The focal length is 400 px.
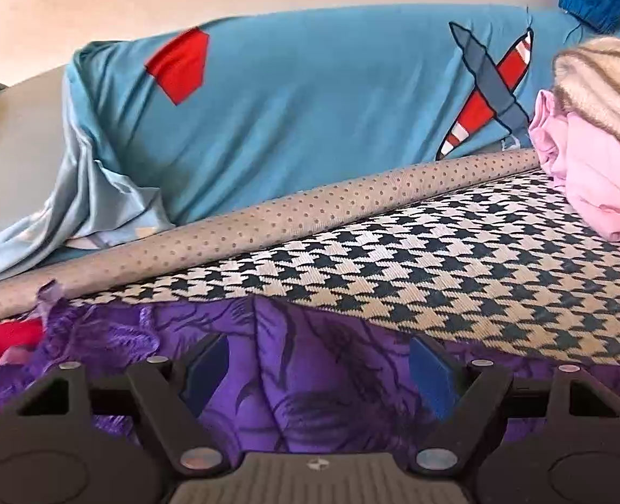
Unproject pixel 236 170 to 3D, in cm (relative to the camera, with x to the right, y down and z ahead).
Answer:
(-5.8, -6.4, 30.8)

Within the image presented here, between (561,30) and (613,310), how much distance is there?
1.212 feet

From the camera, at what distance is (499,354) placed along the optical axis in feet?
0.58

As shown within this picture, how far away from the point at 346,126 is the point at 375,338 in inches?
7.87

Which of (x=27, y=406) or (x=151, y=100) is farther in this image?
(x=151, y=100)

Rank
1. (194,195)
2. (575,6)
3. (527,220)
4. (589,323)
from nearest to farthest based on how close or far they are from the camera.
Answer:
(589,323)
(527,220)
(194,195)
(575,6)

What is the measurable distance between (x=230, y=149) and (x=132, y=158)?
7.9 cm

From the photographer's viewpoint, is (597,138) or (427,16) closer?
(597,138)

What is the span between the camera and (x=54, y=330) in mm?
196

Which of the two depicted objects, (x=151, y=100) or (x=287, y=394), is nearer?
(x=287, y=394)

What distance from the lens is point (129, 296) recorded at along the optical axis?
0.26 m

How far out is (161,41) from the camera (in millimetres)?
275

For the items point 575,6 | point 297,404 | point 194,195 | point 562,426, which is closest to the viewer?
point 562,426

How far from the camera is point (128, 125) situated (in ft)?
0.90

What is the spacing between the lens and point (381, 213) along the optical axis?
321mm

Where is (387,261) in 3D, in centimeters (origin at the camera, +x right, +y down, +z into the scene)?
(5.1, 0.6, 25.9)

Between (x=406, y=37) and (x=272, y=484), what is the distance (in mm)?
368

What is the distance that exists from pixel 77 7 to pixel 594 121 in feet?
1.65

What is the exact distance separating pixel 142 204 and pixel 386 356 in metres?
0.21

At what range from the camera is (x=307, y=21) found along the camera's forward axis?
0.995 ft

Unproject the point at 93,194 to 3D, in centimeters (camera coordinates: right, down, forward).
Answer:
(-16.0, -4.2, 26.3)

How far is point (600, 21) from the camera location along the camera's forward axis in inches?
13.17

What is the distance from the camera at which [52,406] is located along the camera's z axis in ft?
0.23
